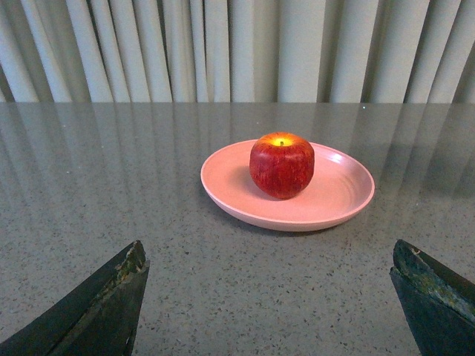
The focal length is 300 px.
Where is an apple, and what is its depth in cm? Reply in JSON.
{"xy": [281, 165], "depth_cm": 29.8}
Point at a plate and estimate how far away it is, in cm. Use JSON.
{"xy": [338, 201], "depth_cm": 33.0}
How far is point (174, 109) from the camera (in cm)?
65.5
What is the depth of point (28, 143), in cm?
48.9
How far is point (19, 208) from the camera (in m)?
0.326
